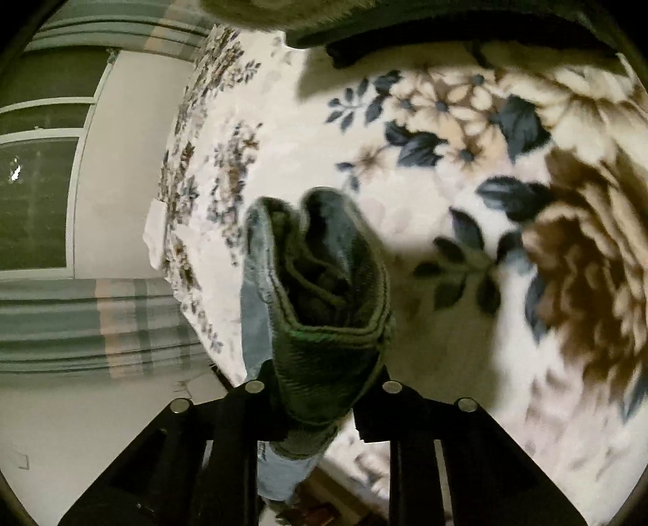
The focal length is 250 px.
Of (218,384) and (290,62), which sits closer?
(290,62)

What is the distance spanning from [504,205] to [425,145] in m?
0.076

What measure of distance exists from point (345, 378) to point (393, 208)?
0.495 ft

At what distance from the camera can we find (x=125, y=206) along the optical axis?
118.7 cm

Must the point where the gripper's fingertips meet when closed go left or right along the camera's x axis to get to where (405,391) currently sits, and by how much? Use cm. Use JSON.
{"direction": "right", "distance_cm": 2.8}

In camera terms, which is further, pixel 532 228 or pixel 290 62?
pixel 290 62

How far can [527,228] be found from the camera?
0.115 meters

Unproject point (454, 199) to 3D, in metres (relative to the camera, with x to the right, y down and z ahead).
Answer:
(0.094, -0.053, 0.152)

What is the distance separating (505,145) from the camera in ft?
0.383

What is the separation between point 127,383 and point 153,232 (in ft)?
4.287

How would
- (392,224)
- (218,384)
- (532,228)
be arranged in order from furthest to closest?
1. (218,384)
2. (392,224)
3. (532,228)

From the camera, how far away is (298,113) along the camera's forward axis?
10.68 inches

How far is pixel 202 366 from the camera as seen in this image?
2130 millimetres

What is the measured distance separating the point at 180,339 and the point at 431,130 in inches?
90.78

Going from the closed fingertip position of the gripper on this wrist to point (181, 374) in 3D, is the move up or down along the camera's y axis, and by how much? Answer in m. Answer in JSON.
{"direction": "down", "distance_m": 0.872}

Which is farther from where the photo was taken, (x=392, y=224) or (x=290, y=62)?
(x=290, y=62)

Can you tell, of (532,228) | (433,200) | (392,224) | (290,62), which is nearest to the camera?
(532,228)

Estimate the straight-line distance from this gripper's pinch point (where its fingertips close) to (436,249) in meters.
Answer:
0.104

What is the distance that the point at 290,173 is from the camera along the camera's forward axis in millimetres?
291

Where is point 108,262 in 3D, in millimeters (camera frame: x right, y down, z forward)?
(-1476, -81, 1260)

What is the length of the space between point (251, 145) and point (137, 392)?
2.017 meters

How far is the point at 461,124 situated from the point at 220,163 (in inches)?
19.27

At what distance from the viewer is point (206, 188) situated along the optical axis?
550 mm

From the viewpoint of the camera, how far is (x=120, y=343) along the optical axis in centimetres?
142.3

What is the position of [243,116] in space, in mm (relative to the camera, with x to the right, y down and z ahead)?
(-150, -308, 397)

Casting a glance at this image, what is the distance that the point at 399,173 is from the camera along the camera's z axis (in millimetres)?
184

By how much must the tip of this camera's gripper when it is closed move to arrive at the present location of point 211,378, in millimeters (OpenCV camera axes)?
(-1024, 941, 1897)
